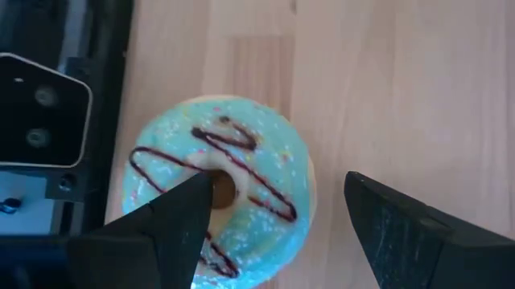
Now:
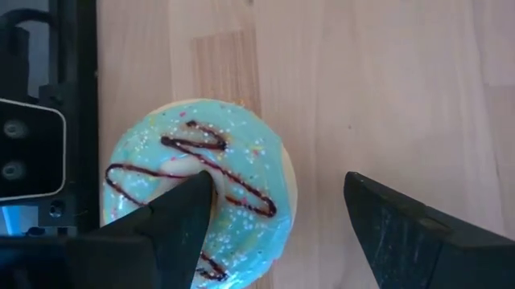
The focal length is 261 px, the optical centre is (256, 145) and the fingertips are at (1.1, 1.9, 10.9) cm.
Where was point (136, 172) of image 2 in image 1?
[162, 159]
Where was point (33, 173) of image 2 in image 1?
[54, 144]
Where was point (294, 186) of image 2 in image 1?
[315, 196]
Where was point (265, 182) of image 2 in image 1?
[290, 188]
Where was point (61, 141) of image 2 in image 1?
[84, 116]
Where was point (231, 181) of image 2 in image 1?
[256, 182]
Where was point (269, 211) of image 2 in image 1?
[290, 216]
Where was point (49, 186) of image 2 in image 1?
[66, 159]
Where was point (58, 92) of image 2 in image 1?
[86, 66]
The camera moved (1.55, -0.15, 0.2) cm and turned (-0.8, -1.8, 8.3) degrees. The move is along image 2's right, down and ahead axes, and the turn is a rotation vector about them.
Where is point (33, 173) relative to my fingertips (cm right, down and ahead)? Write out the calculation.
Match in image 1: (54, 144)
Lens distortion: small
Corrected for the turn = (54, 144) rotated by (0.8, 1.8, -8.3) degrees = (69, 168)
Disparity in x = 69 - 33 = 36 px
Pixels from centre = 69 - 256 = -187 px
Depth = (focal length × move right - pixels from centre × move ahead) / disparity = (261 × 1.55 - (-187) × 0.2) / 36 = (404.55 - (-37.4)) / 36 = 441.95 / 36 = 12.3 cm
Right of the camera ≈ -10.7 cm
Down from the camera ≈ 1.4 cm
From the fingertips = (right, down, depth) - fingertips = (-10.7, 1.4, 12.3) - (1.1, 1.9, 10.9) = (-11.8, -0.5, 1.4) cm
Between the fingers? no
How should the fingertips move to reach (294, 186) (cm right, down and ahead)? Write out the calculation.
Match in image 1: (315, 196)
Lens distortion: small
Corrected for the turn = (315, 196) rotated by (0.8, 1.8, -8.3) degrees = (330, 183)
Disparity in x = 330 - 294 = 36 px
Pixels from centre = 330 - 256 = 74 px
Depth = (focal length × move right - pixels from centre × move ahead) / disparity = (261 × 1.55 - 74 × 0.2) / 36 = (404.55 - 14.8) / 36 = 389.75 / 36 = 10.8 cm
Right of the camera = (x - centre x) × depth / focal length = (294 - 256) × 10.8 / 261 = 1.6 cm
Down from the camera = (y - centre y) × depth / focal length = (186 - 145) × 10.8 / 261 = 1.7 cm
From the fingertips = (right, down, depth) - fingertips = (1.6, 1.7, 10.8) - (1.1, 1.9, 10.9) = (0.5, -0.2, -0.1) cm
Between the fingers? yes
